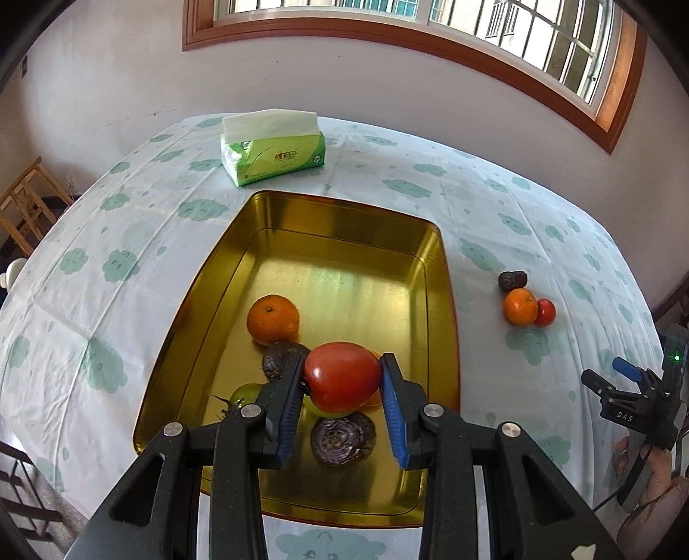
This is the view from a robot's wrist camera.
From where the picture was taken, the green tissue pack at (274, 149) is about 0.297 m away.
In this image, the small tomato at (546, 311) is behind the green fruit at (246, 394) by roughly 0.084 m.
The camera sees the dark fruit at (513, 280) at a depth of 0.238 m.
